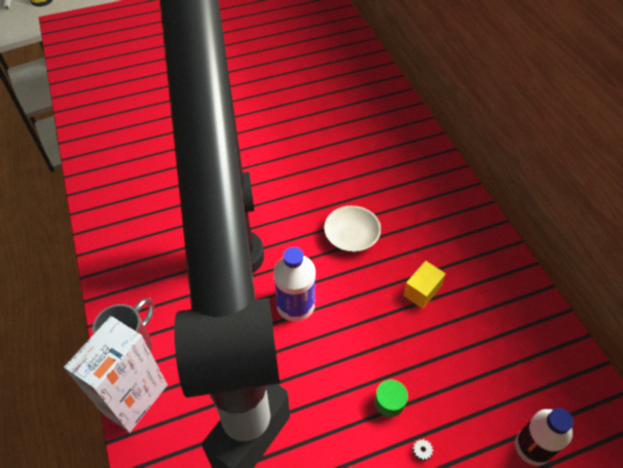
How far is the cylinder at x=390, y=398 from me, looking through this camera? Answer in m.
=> 0.858 metres.
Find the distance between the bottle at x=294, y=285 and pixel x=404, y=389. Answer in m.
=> Roughly 0.226 metres.
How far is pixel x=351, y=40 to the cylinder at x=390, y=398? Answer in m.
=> About 0.909 metres.
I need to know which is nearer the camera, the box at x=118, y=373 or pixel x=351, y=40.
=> That's the box at x=118, y=373.
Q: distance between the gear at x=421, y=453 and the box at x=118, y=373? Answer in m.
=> About 0.435 metres apart.
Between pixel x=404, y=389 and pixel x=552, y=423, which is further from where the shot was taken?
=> Pixel x=404, y=389 is more distant.
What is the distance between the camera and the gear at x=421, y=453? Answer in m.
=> 0.830 metres or so.
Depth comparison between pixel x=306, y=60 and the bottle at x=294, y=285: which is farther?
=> The farther one is pixel x=306, y=60.
